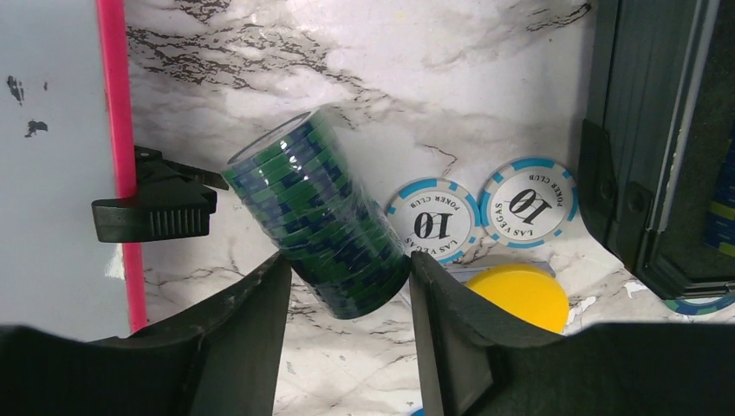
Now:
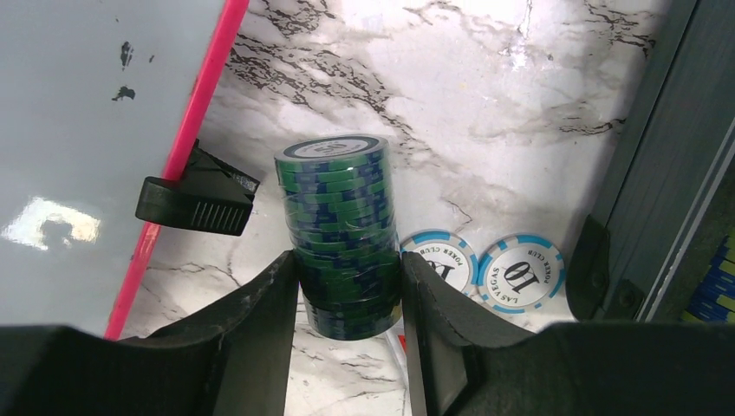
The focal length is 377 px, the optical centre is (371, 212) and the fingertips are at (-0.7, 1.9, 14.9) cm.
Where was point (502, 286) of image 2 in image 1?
[510, 221]
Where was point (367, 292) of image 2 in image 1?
[353, 266]
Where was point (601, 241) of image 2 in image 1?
[601, 145]
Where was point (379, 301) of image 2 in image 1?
[372, 270]
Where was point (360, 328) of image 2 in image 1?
[364, 303]
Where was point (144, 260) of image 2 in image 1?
[138, 278]
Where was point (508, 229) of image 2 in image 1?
[500, 158]
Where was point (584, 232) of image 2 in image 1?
[584, 139]
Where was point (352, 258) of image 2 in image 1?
[323, 239]
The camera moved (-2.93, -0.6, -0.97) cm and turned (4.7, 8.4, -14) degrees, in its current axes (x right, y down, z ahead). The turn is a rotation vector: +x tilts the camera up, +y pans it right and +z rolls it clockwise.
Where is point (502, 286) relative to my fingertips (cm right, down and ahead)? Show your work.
In image 1: (510, 221)
Lens distortion: small
Without the rotation = (510, 221) rotated by (-4.7, -8.4, 14) degrees = (442, 277)
Shift in x = 442 - 502 = -60 px
Pixels from centre = 442 - 371 = 71 px
Depth = (focal length * move right - pixels from centre * move ahead) / shift = (377 * (-2.93) - 71 * (-0.97)) / (-60) = (-1104.61 - (-68.87)) / (-60) = -1035.74 / (-60) = 17.3 cm
Right of the camera = (x - centre x) * depth / focal length = (502 - 371) * 17.3 / 377 = 6.0 cm
Down from the camera = (y - centre y) * depth / focal length = (286 - 212) * 17.3 / 377 = 3.4 cm
Offset = (right, down, depth) - fingertips = (6.0, 3.4, 17.3) - (-0.7, 1.9, 14.9) = (6.7, 1.5, 2.4) cm
Between the fingers? no
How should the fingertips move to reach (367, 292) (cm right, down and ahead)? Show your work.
In image 1: (353, 266)
Lens distortion: small
Without the rotation = (353, 266) rotated by (-4.7, -8.4, 14) degrees = (280, 286)
Shift in x = 280 - 367 = -87 px
Pixels from centre = 280 - 371 = -91 px
Depth = (focal length * move right - pixels from centre * move ahead) / shift = (377 * (-2.93) - (-91) * (-0.97)) / (-87) = (-1104.61 - 88.27) / (-87) = -1192.88 / (-87) = 13.7 cm
Right of the camera = (x - centre x) * depth / focal length = (367 - 371) * 13.7 / 377 = -0.1 cm
Down from the camera = (y - centre y) * depth / focal length = (292 - 212) * 13.7 / 377 = 2.9 cm
Offset = (right, down, depth) - fingertips = (-0.1, 2.9, 13.7) - (-0.7, 1.9, 14.9) = (0.6, 1.0, -1.2) cm
Between the fingers? yes
